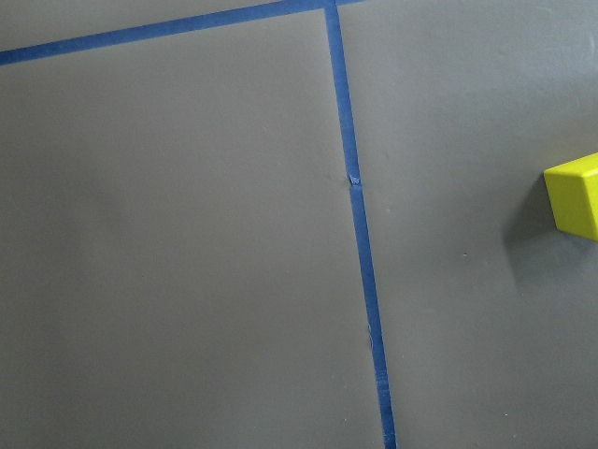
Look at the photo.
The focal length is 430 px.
**How far away does point column 508, row 312 sit from the point where this was shot?
[a] 34.5 cm
[b] 61.6 cm**
[a]

**Work out how far point column 271, row 36 is from the camera's viewpoint.
[a] 16.0 cm
[b] 32.1 cm**
[b]

**Guess how far point column 183, row 369 is from the lens.
[a] 35.7 cm
[b] 77.3 cm**
[a]

**Compute the depth of point column 515, row 242 in camera coordinates.
[a] 62.0 cm
[b] 33.8 cm
[c] 18.4 cm**
[b]

**Compute the depth of point column 420, row 290 in camera coordinates.
[a] 34.4 cm
[b] 54.5 cm**
[a]

